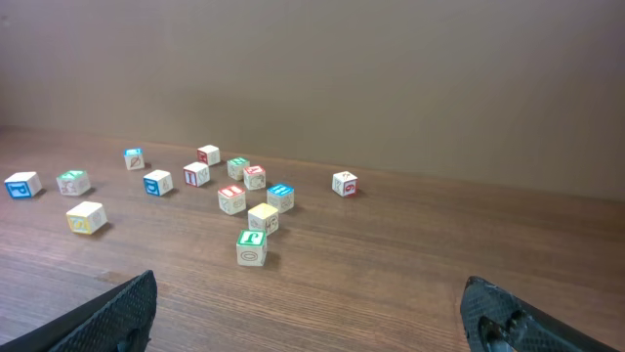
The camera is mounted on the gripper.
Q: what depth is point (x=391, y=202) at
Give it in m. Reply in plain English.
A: Point (x=391, y=202) is at a depth of 0.510 m.
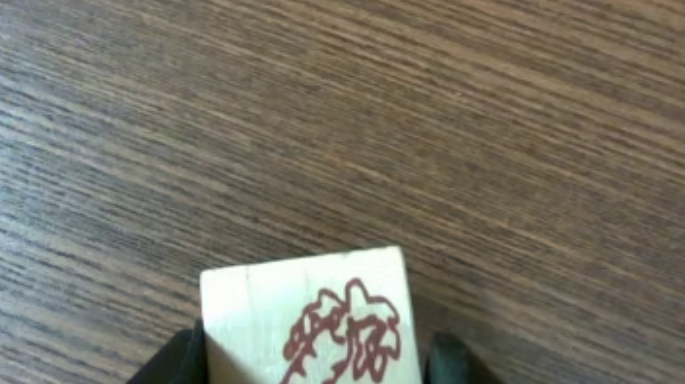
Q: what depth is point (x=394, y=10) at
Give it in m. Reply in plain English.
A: Point (x=394, y=10) is at a depth of 0.134 m.
